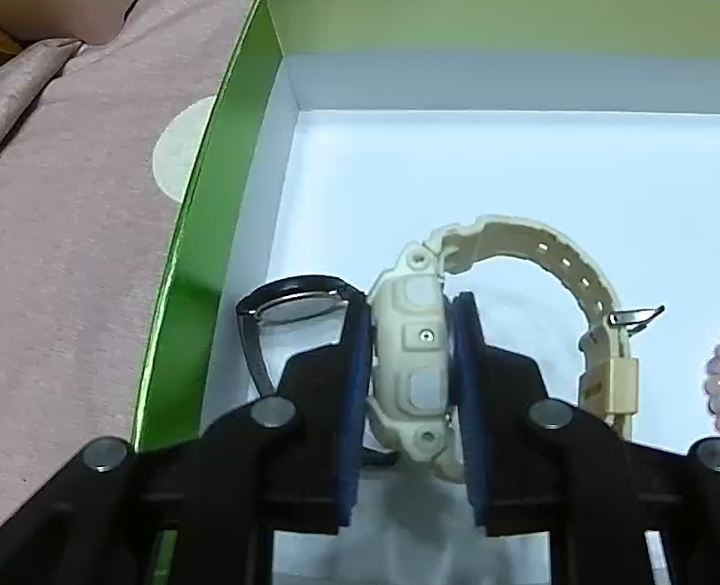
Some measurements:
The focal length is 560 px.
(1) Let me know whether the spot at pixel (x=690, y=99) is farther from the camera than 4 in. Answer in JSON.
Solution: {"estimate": true}
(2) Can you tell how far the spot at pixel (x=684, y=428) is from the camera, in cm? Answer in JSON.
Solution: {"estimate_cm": 17.1}
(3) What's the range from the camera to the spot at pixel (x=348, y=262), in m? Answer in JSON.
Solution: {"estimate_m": 0.216}
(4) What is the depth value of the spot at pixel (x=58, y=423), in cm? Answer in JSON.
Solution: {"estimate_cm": 20.6}
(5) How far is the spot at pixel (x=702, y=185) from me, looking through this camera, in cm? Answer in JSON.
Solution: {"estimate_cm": 20.6}
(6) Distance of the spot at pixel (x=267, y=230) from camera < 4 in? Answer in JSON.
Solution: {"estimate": false}
